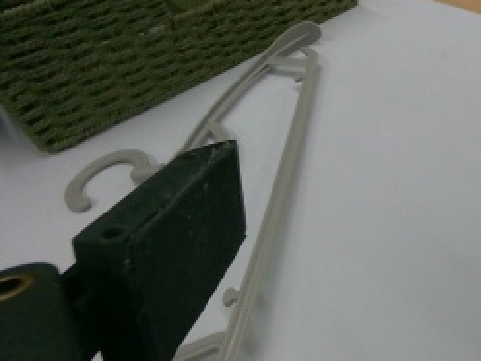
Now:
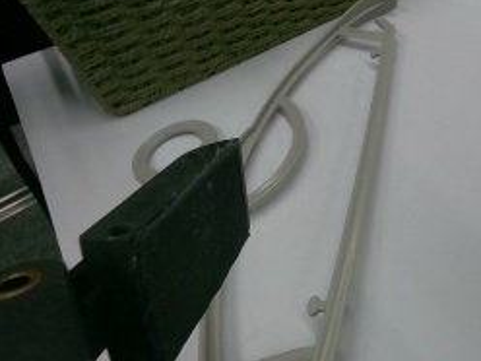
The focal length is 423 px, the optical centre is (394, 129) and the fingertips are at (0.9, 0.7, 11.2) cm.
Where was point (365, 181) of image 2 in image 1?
[282, 187]
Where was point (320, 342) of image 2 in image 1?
[231, 326]
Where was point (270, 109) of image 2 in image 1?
[200, 134]
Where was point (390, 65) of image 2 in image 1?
[313, 87]
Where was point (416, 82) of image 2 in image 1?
[335, 100]
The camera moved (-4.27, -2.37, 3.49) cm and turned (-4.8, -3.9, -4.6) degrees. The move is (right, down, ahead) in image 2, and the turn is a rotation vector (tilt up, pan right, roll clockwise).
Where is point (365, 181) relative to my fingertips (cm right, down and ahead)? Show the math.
Match in image 1: (282, 187)
Lens distortion: small
Corrected for the turn = (282, 187) rotated by (4.8, 3.9, 4.6) degrees = (310, 143)
Shift in x = 310 − 365 = -55 px
Pixels from centre = 310 − 394 = -84 px
Depth = (focal length × move right − pixels from centre × move ahead) ÷ shift = (423 × (-4.27) − (-84) × 3.49) ÷ (-55) = (-1806.21 − (-293.16)) ÷ (-55) = -1513.05 ÷ (-55) = 27.5 cm
Right of the camera = (x − centre x) × depth ÷ focal length = (365 − 394) × 27.5 ÷ 423 = -1.9 cm
Down from the camera = (y − centre y) × depth ÷ focal length = (181 − 129) × 27.5 ÷ 423 = 3.4 cm
From the fingertips = (right, down, depth) − fingertips = (-1.9, 3.4, 27.5) − (0.9, 0.7, 11.2) = (-2.8, 2.7, 16.3) cm
Between the fingers? no
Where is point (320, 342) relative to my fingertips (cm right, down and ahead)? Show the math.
Match in image 1: (231, 326)
Lens distortion: small
Corrected for the turn = (231, 326) rotated by (4.8, 3.9, 4.6) degrees = (255, 269)
Shift in y = 269 − 342 = -73 px
Pixels from centre = 269 − 129 = 140 px
Depth = (focal length × move down − pixels from centre × move ahead) ÷ shift = (423 × (-2.37) − 140 × 3.49) ÷ (-73) = (-1002.51 − 488.6) ÷ (-73) = -1491.11 ÷ (-73) = 20.4 cm
Right of the camera = (x − centre x) × depth ÷ focal length = (320 − 394) × 20.4 ÷ 423 = -3.6 cm
Down from the camera = (y − centre y) × depth ÷ focal length = (342 − 129) × 20.4 ÷ 423 = 10.3 cm
From the fingertips = (right, down, depth) − fingertips = (-3.6, 10.3, 20.4) − (0.9, 0.7, 11.2) = (-4.5, 9.6, 9.2) cm
Between the fingers? no
